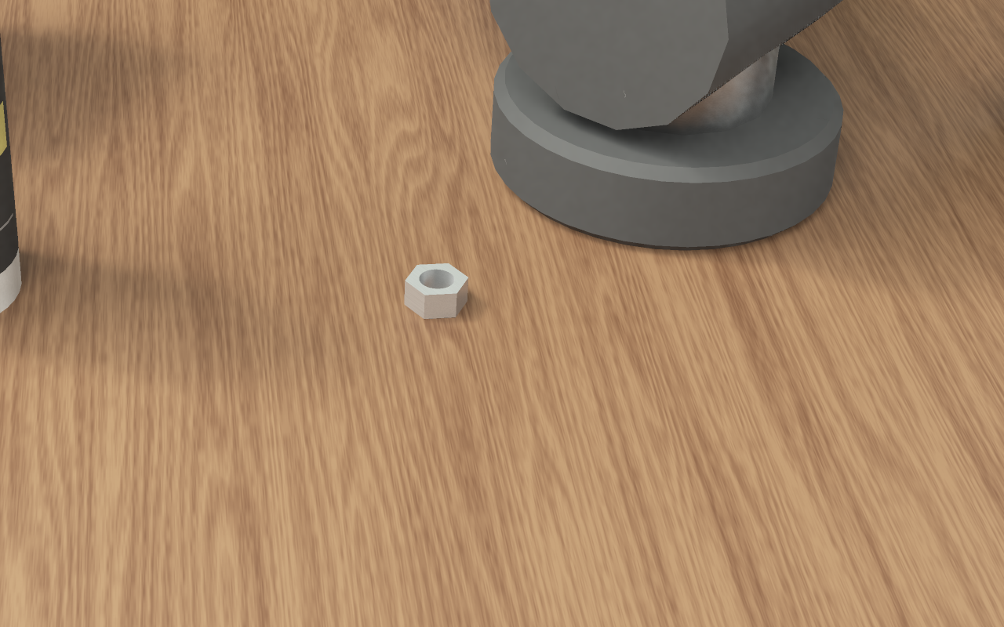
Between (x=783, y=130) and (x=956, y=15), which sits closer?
(x=783, y=130)

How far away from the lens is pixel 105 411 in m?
0.679

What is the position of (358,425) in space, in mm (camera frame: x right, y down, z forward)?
(-46, 36, 680)

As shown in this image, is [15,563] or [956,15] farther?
[956,15]

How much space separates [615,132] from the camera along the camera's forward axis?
77.7cm

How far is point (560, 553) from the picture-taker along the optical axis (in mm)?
633

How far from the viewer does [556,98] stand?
774mm

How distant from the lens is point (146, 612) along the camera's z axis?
1.976 feet

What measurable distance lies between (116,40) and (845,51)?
312mm

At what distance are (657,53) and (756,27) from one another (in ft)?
0.115

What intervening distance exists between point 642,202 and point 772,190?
4.8 cm

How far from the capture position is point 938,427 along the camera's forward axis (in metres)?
0.696

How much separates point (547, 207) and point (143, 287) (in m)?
0.151

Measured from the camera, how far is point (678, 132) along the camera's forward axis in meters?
0.778

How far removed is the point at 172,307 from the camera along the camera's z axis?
0.730 meters

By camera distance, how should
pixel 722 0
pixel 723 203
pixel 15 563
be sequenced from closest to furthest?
pixel 15 563 → pixel 722 0 → pixel 723 203

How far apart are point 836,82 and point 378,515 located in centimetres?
34.8

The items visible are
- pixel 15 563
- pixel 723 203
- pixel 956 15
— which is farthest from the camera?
pixel 956 15

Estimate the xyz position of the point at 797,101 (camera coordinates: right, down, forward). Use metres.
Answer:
(0.112, -0.080, 0.805)

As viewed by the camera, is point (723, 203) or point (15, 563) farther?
point (723, 203)

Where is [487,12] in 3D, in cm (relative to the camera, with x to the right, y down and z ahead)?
(-0.6, -13.2, 93.4)

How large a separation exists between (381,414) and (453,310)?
6.2 cm

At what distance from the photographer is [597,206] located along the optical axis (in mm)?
771
